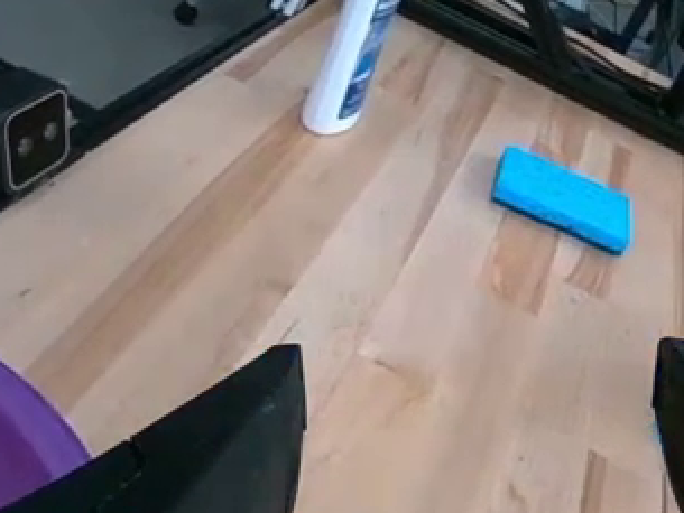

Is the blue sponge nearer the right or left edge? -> right
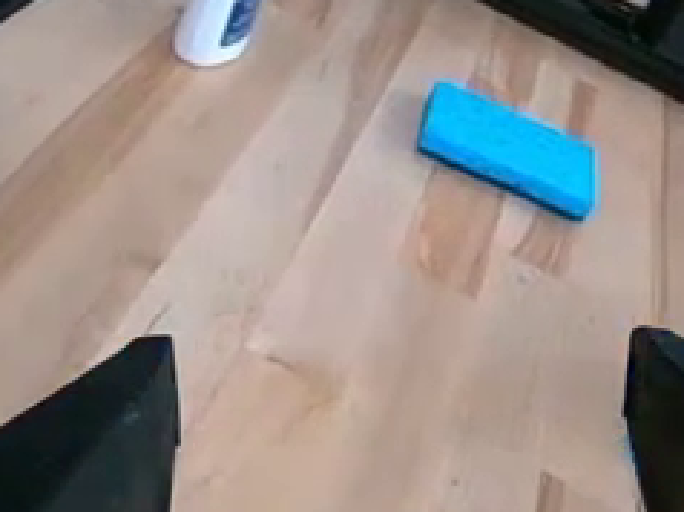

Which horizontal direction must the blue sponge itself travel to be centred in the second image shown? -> left
